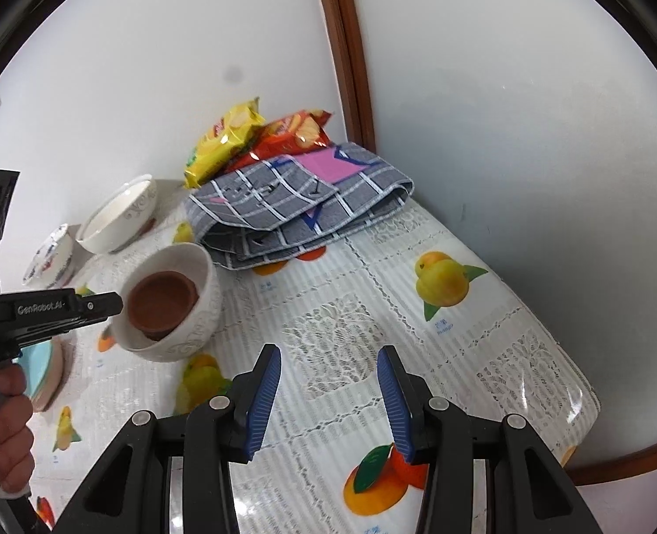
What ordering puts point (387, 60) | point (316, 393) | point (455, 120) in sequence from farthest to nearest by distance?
1. point (387, 60)
2. point (455, 120)
3. point (316, 393)

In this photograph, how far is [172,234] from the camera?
0.368m

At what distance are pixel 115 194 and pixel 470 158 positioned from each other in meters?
0.681

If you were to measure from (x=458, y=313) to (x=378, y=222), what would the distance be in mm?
138

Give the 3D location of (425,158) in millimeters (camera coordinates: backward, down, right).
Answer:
(-447, -201, 177)

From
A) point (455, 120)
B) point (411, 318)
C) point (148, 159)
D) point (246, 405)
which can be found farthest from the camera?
point (148, 159)

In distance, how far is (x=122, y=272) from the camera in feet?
1.103

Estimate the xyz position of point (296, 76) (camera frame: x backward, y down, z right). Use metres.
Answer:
(-0.475, -0.413, -0.068)

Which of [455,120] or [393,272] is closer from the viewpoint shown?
[393,272]

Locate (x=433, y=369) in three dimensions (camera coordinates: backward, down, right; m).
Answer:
(-0.186, 0.078, 0.081)

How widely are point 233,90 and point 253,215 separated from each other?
35.4 cm

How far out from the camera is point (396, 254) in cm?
27.1

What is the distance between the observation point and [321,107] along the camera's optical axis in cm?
54.8

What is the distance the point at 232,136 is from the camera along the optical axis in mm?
386

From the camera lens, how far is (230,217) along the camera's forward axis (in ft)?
0.893

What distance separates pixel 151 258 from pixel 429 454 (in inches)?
11.57

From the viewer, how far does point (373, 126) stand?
0.560m

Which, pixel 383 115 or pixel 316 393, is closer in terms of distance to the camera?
pixel 316 393

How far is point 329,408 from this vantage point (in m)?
0.179

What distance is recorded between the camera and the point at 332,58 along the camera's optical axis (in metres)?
0.470

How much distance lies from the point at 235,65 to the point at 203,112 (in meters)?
0.121

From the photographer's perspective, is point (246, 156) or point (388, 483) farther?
point (246, 156)

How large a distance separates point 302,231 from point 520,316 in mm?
237
